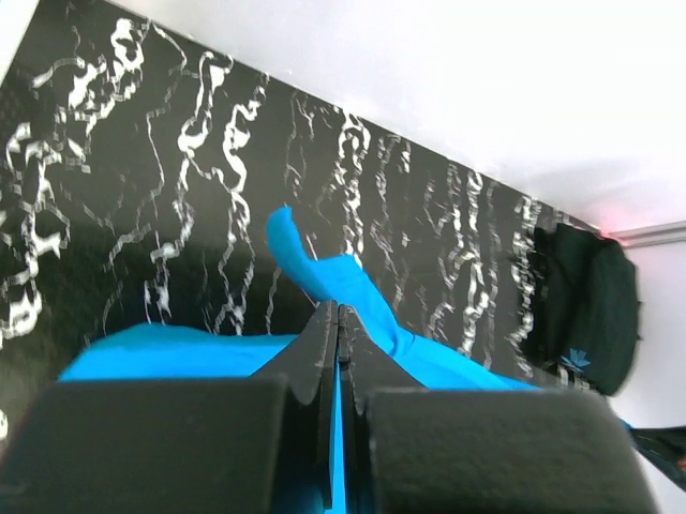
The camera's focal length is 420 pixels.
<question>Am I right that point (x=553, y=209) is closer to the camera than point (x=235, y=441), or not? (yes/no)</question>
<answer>No.</answer>
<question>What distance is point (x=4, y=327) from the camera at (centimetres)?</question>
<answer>28.0</answer>
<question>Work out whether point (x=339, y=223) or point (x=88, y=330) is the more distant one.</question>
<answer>point (x=339, y=223)</answer>
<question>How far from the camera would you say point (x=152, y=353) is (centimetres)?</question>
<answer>29.8</answer>
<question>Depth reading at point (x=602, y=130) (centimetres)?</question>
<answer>47.2</answer>
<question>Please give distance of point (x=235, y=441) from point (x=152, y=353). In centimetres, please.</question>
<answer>30.1</answer>
